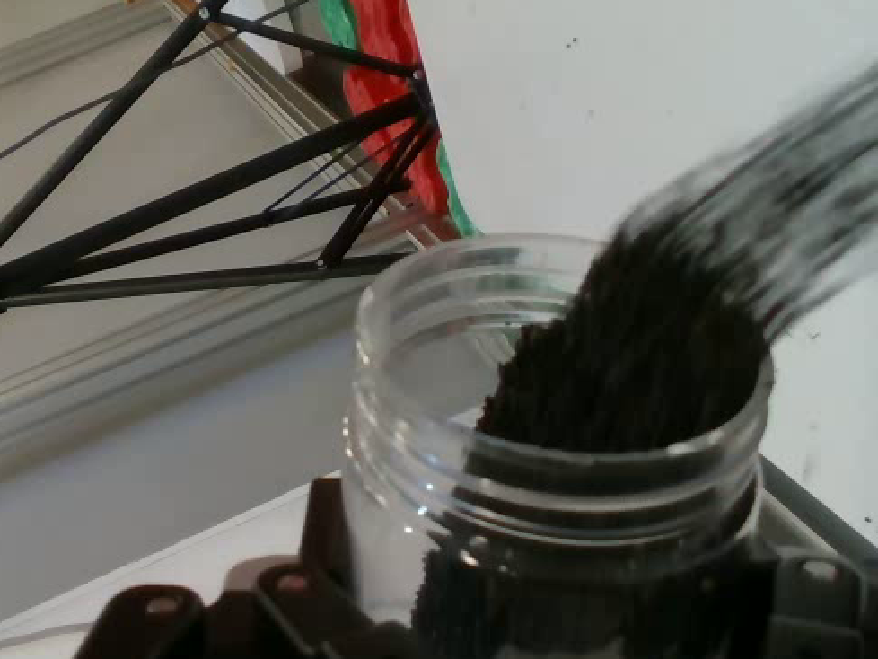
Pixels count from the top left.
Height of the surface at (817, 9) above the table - 0.0 cm
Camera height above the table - 23.7 cm
